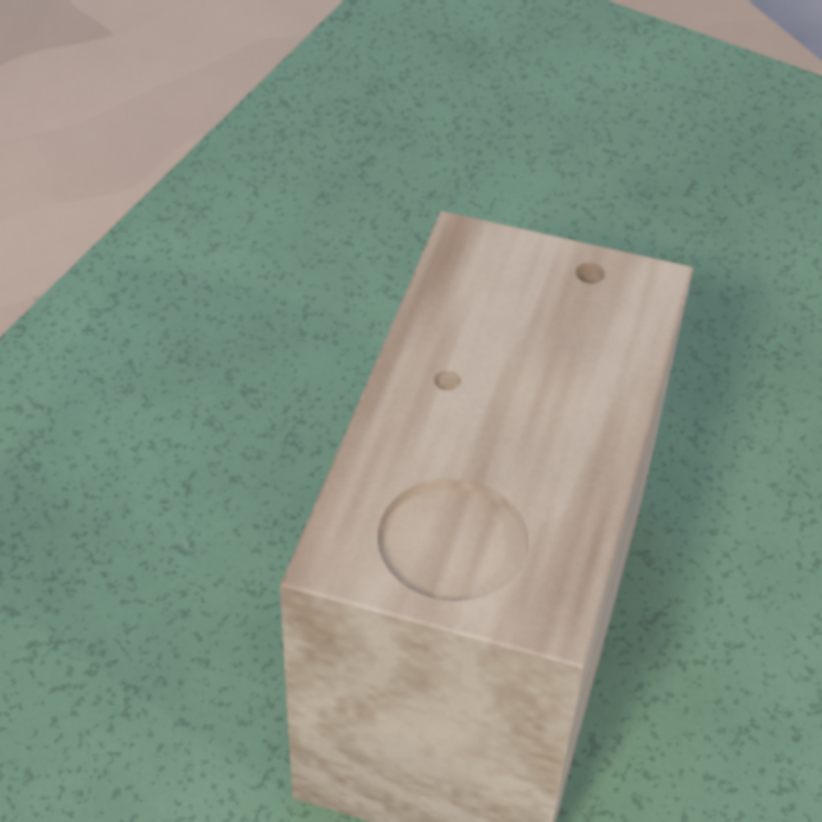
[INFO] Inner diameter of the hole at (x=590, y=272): 0.6 cm
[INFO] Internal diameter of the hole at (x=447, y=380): 0.5 cm
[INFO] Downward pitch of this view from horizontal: 50 degrees
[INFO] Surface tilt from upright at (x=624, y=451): 90 degrees
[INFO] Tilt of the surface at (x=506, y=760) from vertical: 0 degrees
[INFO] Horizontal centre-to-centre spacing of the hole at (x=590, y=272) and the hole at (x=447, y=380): 4.2 cm
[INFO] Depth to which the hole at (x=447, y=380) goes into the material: 0.3 cm
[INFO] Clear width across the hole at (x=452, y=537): 2.7 cm
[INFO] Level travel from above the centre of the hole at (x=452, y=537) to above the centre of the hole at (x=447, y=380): 3.7 cm
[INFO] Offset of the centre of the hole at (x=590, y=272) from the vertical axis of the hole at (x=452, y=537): 7.3 cm
